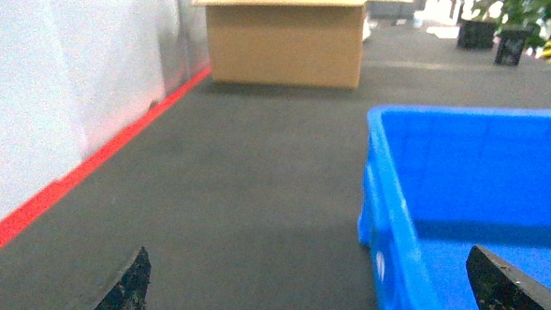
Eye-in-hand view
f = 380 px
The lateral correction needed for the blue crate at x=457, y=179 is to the right.
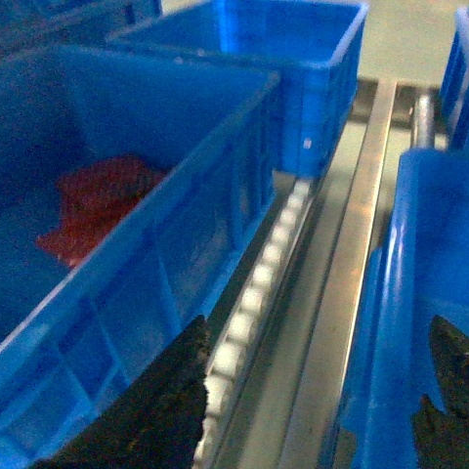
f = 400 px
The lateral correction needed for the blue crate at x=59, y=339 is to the left.
